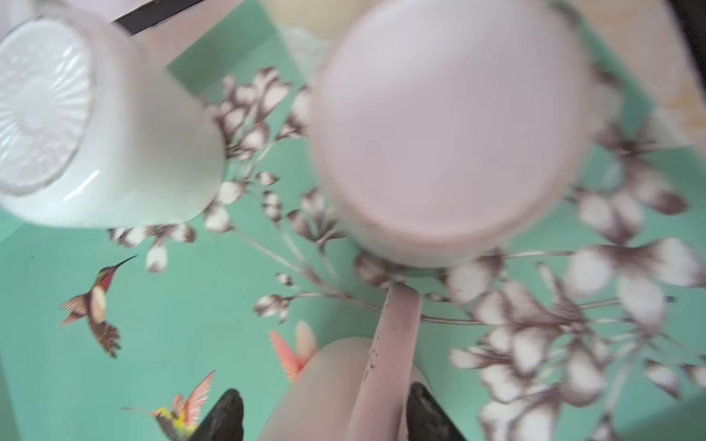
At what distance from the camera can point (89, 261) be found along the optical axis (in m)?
0.21

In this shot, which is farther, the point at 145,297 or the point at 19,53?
the point at 145,297

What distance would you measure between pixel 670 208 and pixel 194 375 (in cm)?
26.8

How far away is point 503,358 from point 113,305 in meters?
0.25

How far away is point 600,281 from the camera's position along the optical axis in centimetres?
16.2

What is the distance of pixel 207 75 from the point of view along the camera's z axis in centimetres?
21.1

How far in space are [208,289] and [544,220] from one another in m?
0.20

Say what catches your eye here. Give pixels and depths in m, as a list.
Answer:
- handle (391, 370): 0.093 m

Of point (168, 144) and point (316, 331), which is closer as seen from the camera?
point (168, 144)

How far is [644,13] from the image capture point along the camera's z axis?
0.18 metres

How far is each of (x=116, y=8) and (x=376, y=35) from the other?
0.30 m

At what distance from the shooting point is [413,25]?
0.08 metres

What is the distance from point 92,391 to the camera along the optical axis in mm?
199

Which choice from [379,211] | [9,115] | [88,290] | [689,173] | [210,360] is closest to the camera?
[379,211]

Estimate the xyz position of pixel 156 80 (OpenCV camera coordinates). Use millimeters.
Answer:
(-91, -61, 136)

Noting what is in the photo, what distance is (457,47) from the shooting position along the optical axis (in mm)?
80

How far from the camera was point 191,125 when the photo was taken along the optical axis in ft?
0.53

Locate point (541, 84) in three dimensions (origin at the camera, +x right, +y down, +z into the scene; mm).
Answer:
(42, -29, 76)
